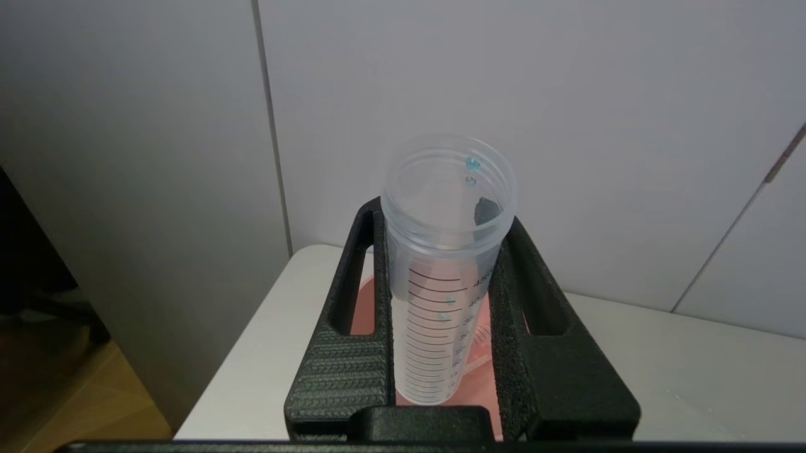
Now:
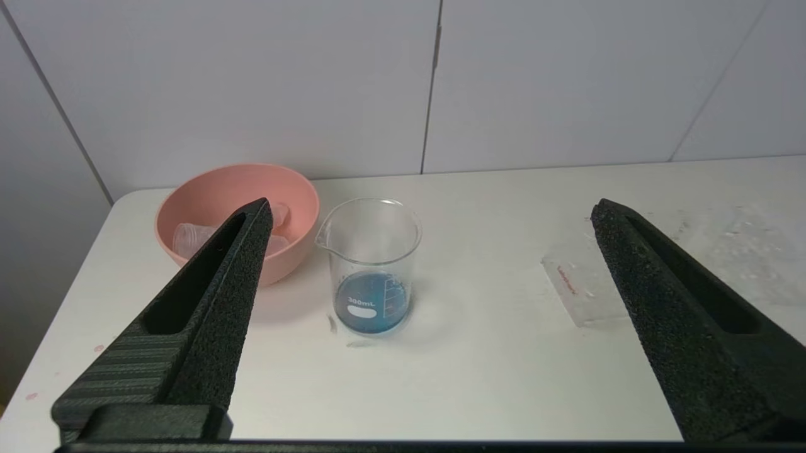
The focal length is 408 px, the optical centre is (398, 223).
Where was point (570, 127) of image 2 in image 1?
out of view
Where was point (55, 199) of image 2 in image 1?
[240, 232]
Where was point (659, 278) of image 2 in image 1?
on the gripper
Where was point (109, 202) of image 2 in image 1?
[289, 253]
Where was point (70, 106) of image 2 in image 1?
[285, 145]
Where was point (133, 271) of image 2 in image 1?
[292, 350]
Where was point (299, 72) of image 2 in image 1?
[559, 156]
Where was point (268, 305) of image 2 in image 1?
out of view
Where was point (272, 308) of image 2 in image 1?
out of view
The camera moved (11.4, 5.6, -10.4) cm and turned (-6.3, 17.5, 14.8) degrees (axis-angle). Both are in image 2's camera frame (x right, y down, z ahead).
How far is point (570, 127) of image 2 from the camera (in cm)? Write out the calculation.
Same point in image 1: out of view, so can't triangulate
Depth by eye ≈ 56.5 cm
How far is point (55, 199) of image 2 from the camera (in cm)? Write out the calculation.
Same point in image 1: (240, 232)
Lens distortion: small
With the camera's turn undone = (240, 232) rotated by (6.3, -17.5, -14.8) degrees = (77, 251)
Shift in y = 251 - 199 = 52 px
Pixels from centre = 251 - 223 = 28 px
Depth = (focal length · move down - pixels from centre · move ahead) / shift = (408 · 5.6 - 28 · (-10.4)) / 52 = (2284.8 - (-291.2)) / 52 = 2576 / 52 = 49.5 cm
